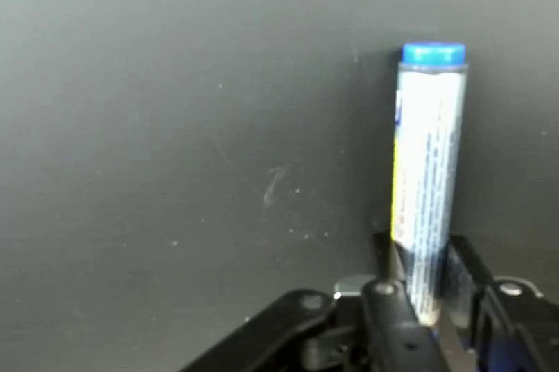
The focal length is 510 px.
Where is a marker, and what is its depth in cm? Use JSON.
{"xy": [433, 66], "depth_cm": 14.0}
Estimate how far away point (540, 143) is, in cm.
17.3
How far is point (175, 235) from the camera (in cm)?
18.0
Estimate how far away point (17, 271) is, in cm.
18.2
